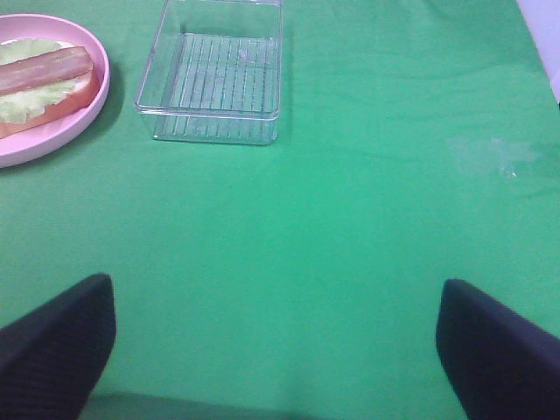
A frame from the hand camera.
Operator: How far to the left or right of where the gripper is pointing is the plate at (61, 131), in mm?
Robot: Should be 190 mm left.
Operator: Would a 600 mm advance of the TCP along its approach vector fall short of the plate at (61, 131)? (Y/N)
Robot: N
